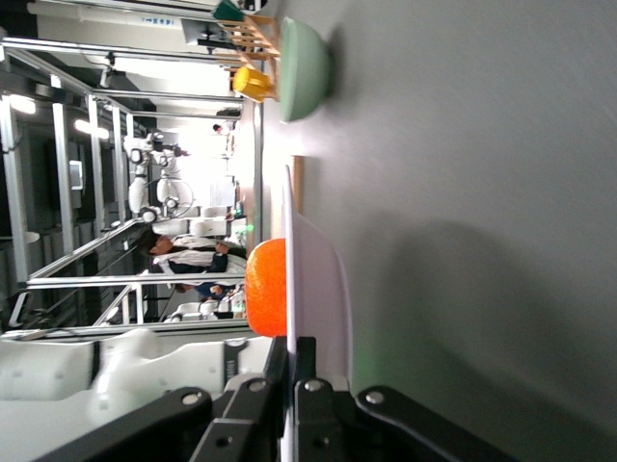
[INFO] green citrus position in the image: no green citrus in this image
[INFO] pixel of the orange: (267, 287)
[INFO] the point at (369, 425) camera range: 106 millimetres
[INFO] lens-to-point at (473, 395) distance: 206 millimetres
